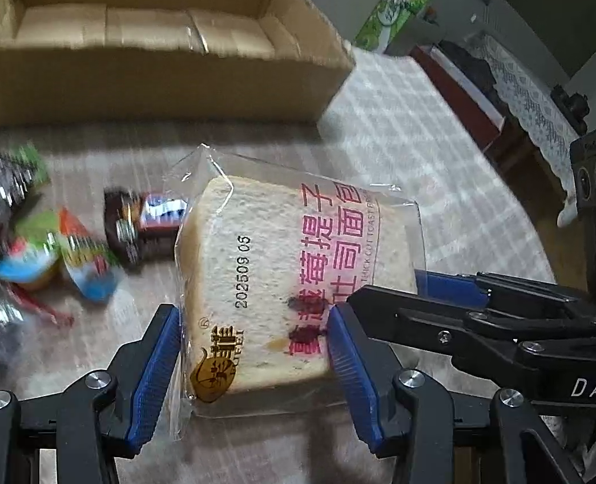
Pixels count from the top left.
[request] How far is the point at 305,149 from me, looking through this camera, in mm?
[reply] ~257 mm.
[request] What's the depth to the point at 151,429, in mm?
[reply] ~71 mm.
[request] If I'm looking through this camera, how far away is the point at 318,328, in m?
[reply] ~0.118 m.
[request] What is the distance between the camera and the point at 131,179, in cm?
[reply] ~17.8 cm.
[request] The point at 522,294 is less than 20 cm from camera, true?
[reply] Yep.
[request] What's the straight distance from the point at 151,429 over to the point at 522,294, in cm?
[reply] ~17.3 cm.
